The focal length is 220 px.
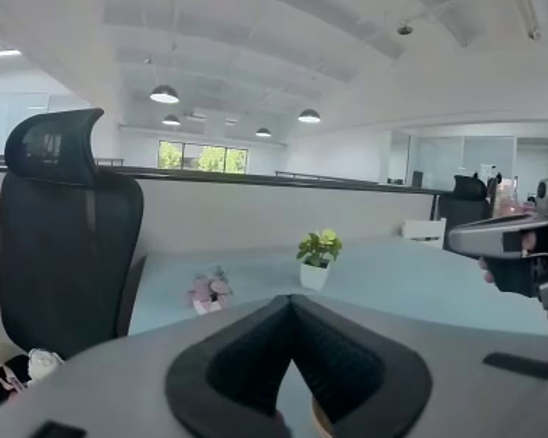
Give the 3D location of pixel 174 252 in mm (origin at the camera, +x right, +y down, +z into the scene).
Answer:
(-317, 111, 674)

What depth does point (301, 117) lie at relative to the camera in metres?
4.32

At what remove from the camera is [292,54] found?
11.690ft

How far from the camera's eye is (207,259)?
660 millimetres

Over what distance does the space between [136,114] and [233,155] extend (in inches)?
105.41

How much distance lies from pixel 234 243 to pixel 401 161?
16.697 feet

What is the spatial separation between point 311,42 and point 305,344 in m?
4.59

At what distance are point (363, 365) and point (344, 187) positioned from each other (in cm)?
91.1

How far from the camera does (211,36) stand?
305.2cm

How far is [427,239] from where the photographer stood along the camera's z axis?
115.4 centimetres

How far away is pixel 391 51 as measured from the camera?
10.047ft

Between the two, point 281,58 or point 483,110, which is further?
point 281,58

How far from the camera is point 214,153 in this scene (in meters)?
5.08

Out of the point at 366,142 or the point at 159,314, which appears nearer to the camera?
the point at 159,314

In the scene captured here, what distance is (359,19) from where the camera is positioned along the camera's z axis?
2.47 m

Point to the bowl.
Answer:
[323,419]

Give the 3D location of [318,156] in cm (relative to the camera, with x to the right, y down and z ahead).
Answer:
(110.5, -152.2, 512.6)

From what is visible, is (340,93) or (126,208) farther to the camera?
(340,93)
